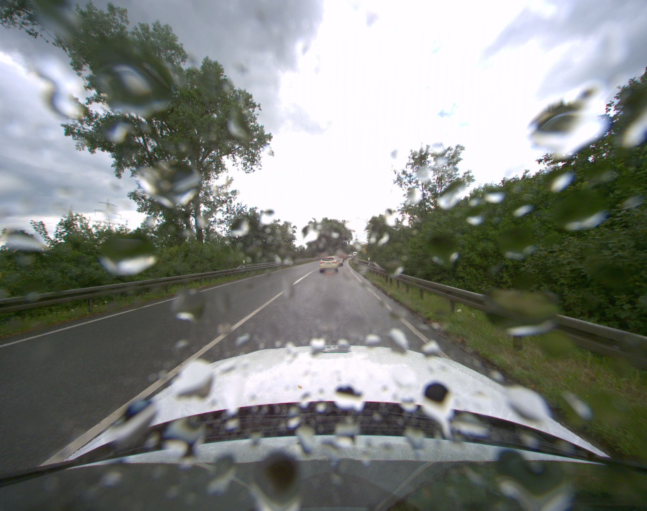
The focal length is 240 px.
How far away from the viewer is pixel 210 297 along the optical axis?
9251 mm

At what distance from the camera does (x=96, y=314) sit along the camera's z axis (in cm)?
670

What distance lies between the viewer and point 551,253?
498 centimetres

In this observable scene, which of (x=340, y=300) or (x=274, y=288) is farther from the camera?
(x=274, y=288)

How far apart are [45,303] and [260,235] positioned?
25930mm

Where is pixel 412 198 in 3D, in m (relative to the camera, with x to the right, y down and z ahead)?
(7.17, -4.62, 20.54)

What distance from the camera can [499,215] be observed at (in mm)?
8086

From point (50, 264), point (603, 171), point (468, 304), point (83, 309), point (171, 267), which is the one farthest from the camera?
point (171, 267)

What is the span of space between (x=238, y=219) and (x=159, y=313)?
3051 centimetres

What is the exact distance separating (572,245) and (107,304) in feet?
43.3

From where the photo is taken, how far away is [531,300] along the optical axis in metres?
5.52

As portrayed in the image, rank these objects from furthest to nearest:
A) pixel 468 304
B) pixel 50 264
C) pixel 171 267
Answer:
pixel 171 267 > pixel 50 264 > pixel 468 304

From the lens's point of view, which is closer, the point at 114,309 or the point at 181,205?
the point at 114,309

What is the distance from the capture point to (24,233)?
9836mm

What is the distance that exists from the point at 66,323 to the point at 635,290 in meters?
11.1

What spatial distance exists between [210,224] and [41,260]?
24.4 m

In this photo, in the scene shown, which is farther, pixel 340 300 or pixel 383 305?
pixel 340 300

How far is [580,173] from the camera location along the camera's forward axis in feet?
23.7

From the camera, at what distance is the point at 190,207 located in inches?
1096

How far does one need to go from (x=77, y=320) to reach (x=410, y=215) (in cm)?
1939

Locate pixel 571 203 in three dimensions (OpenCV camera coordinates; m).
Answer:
(6.58, -1.33, 6.54)

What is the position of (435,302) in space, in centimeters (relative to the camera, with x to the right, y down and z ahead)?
(329, 144, 739)

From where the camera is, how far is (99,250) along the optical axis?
9787mm
